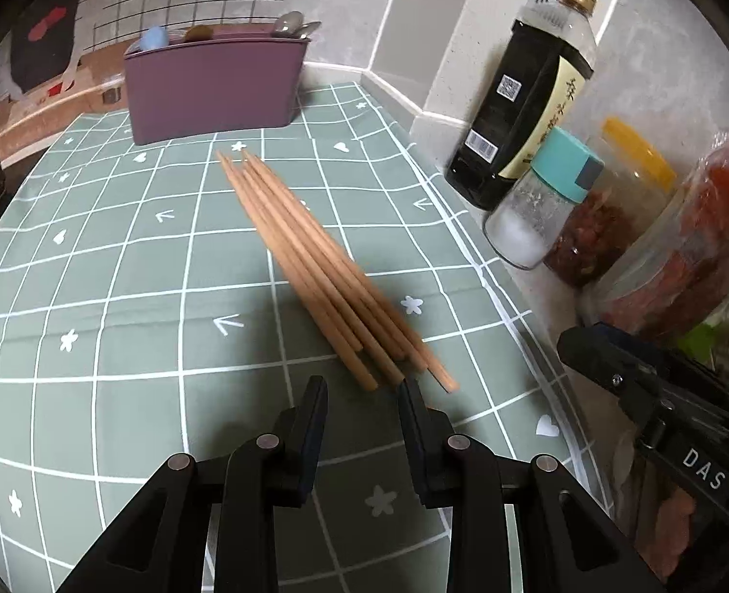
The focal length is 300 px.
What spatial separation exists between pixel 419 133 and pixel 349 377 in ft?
0.832

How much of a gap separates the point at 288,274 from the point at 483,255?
0.455ft

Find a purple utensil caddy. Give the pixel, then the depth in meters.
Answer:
(214, 90), 0.213 meters

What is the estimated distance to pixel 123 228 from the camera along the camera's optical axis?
6.01 inches

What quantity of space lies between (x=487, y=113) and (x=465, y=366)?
223 millimetres

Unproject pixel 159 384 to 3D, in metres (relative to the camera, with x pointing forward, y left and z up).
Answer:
(0.107, 0.093, -0.039)

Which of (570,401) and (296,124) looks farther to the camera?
(296,124)

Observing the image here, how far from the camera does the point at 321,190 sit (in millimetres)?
222

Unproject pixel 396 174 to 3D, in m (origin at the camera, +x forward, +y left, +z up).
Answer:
(0.257, -0.029, 0.112)

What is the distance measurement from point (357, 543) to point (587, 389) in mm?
193

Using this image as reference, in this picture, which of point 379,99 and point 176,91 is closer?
point 176,91

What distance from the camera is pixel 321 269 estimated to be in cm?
16.8

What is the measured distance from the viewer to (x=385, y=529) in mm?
96

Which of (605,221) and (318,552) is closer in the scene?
(318,552)

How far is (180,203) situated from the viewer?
0.179 m

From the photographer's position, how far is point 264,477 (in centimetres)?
6.3

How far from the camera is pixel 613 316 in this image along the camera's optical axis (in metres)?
0.174

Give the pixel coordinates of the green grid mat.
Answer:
[117,270]

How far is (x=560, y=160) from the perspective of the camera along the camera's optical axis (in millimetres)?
161
